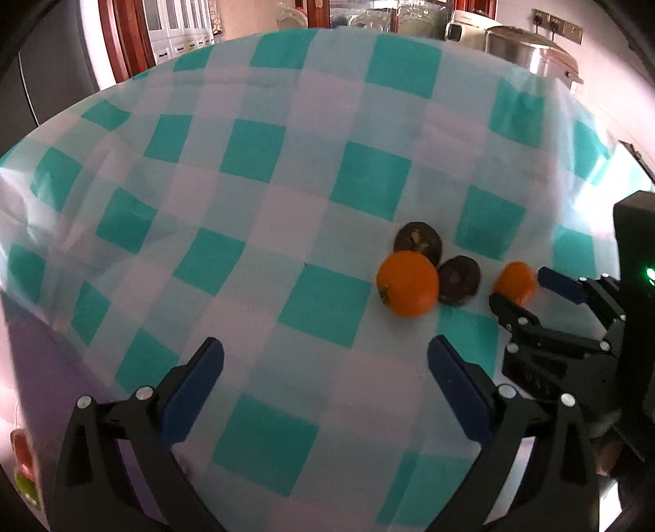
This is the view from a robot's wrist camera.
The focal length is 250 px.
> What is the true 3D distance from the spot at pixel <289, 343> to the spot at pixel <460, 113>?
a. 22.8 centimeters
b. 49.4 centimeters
a
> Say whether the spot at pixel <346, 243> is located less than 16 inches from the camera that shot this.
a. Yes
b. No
a
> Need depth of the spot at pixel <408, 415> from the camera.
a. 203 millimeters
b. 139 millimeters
b
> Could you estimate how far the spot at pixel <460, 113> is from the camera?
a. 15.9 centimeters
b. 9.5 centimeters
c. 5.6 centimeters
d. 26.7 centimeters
a
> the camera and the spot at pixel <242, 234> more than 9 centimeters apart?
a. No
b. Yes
b
